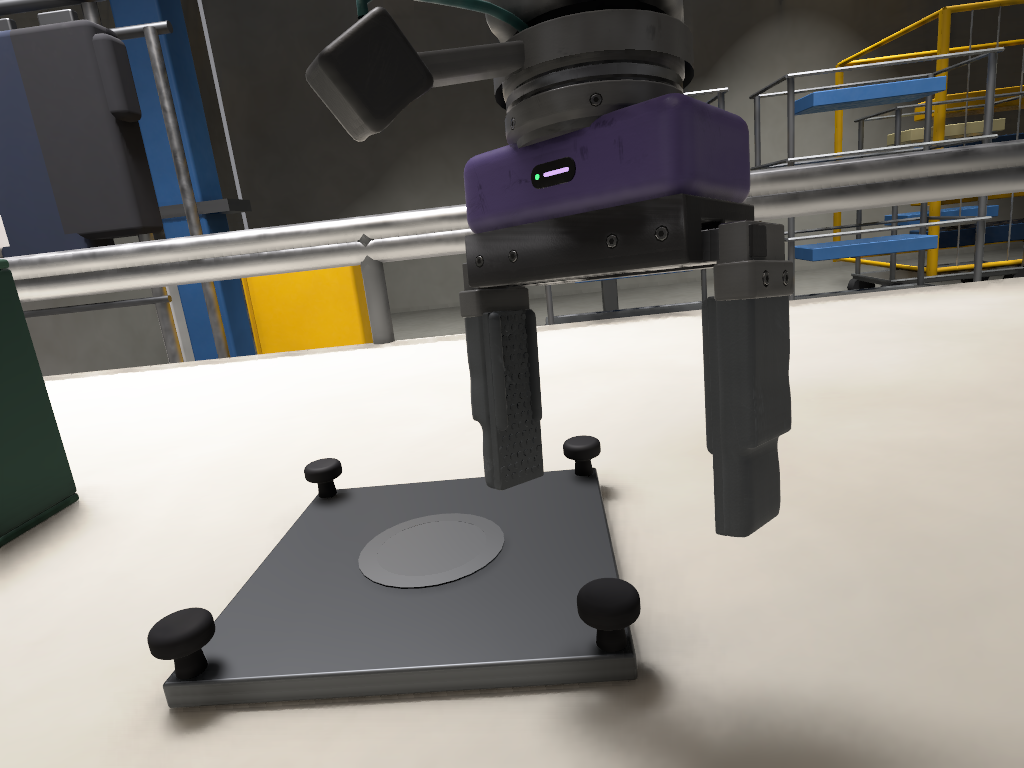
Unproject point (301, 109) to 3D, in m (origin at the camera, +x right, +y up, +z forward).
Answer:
(-2.488, 3.244, 7.534)

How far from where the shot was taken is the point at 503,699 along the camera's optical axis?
28.2 centimetres

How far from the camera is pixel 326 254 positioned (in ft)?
3.967

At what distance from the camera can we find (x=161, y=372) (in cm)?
121.5

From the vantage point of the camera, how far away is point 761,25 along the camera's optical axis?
708.9cm

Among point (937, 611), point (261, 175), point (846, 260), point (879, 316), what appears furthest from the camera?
point (261, 175)

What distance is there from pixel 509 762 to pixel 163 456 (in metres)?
0.584

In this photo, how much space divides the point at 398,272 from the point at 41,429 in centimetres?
761.7

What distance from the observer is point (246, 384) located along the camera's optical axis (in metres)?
1.016

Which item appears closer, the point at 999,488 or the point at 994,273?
the point at 999,488

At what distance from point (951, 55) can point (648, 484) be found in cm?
423.7

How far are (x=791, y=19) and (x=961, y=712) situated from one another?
27.893 feet

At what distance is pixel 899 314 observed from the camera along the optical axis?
0.984 meters

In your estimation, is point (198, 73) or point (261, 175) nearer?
point (198, 73)

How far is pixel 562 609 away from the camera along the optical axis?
31.9 centimetres

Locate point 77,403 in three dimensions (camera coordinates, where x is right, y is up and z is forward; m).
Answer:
(-0.694, -0.031, 1.018)

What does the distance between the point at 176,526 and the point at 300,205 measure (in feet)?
26.270

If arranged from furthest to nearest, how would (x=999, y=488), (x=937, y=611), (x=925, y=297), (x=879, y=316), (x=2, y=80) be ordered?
1. (x=2, y=80)
2. (x=925, y=297)
3. (x=879, y=316)
4. (x=999, y=488)
5. (x=937, y=611)

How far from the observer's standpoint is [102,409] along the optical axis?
95.4cm

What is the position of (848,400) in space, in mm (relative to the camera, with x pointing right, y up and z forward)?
(328, -16, 620)

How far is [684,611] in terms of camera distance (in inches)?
12.95

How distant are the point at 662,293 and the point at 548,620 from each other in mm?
7084

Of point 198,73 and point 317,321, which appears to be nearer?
point 317,321
